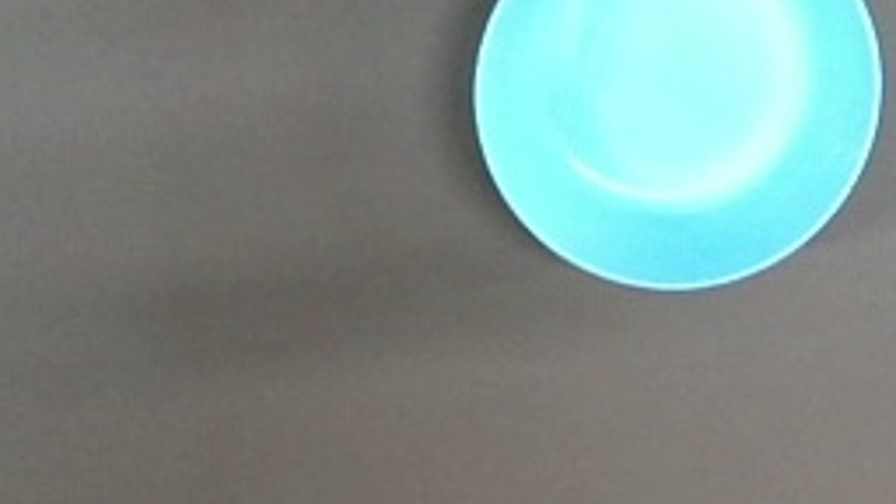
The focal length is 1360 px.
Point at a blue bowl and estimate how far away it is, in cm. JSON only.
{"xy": [677, 57], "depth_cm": 44.0}
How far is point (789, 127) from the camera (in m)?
0.44
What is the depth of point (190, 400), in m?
0.49
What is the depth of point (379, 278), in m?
0.47
